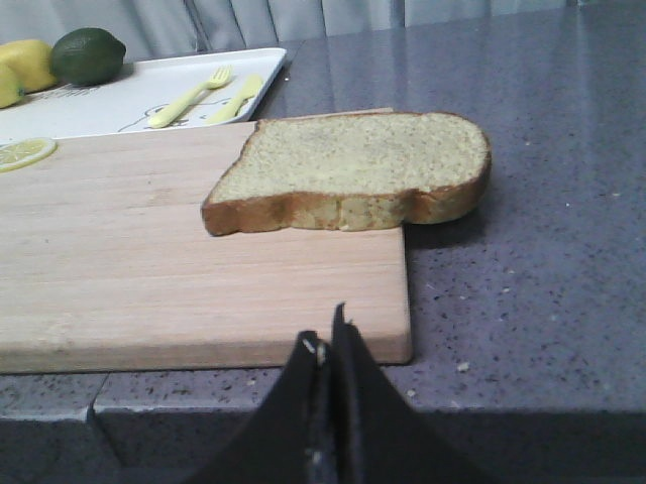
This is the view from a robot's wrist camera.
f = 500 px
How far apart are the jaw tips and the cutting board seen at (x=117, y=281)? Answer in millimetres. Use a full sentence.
The straight-line distance between the gripper tips and the cutting board seen at (x=117, y=281) is 150 millimetres.
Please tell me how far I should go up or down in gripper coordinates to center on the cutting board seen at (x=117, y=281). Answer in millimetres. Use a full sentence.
The gripper's vertical error to the cutting board seen at (x=117, y=281), expressed in its own frame, is 32 millimetres down.
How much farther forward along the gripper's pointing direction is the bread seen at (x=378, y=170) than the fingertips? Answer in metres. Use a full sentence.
Looking down the gripper's axis, the fingertips are behind the bread seen at (x=378, y=170) by 0.151 metres.
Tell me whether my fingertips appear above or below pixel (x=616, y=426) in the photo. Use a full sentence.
In the photo, the fingertips are above pixel (x=616, y=426).
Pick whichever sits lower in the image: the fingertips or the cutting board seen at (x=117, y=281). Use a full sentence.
The fingertips are lower in the image.
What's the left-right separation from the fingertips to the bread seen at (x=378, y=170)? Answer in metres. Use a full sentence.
Compared with the fingertips, the bread seen at (x=378, y=170) sits off to the side by 0.026 metres to the right.
